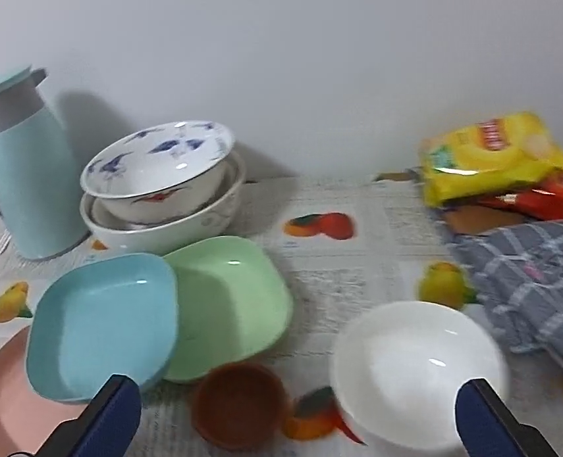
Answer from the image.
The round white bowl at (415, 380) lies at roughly 0.295 m from the camera.
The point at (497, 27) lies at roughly 0.452 m from the camera.
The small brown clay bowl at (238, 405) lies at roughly 0.287 m from the camera.
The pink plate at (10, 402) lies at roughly 0.295 m from the camera.
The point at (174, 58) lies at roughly 0.478 m from the camera.
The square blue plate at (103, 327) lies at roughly 0.327 m from the camera.
